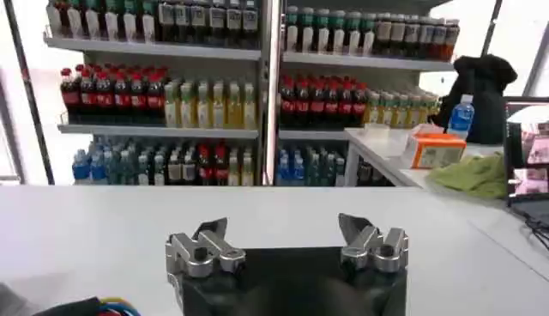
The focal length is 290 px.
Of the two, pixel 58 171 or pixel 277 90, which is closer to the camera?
pixel 277 90

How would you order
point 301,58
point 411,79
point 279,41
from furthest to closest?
point 411,79 → point 301,58 → point 279,41

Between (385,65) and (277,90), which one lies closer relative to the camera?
(277,90)

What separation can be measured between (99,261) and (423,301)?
1.459 feet

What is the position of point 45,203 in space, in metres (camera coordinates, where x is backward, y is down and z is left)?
(-0.529, 0.075, 0.437)

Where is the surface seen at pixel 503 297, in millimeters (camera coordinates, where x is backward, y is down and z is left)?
(-384, 183, -308)

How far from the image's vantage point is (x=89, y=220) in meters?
0.487

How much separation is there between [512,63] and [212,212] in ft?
8.206

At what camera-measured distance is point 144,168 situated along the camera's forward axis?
136.1cm

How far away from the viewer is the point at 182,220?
50.4 centimetres

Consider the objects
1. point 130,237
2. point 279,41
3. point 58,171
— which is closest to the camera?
point 130,237

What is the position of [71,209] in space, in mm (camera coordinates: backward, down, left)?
(-515, 84, 378)

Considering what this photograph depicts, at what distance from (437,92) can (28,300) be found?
197.0 centimetres

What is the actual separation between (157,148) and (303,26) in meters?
0.956

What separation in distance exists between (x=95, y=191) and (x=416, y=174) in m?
0.795

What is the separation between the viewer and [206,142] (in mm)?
1503

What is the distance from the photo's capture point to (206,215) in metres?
0.527

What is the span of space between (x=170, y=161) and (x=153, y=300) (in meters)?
1.092

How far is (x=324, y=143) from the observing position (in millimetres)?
1604

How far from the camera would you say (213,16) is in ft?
3.978

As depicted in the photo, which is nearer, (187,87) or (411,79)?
(187,87)

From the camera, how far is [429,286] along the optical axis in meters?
0.394

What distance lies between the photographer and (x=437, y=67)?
138.1cm
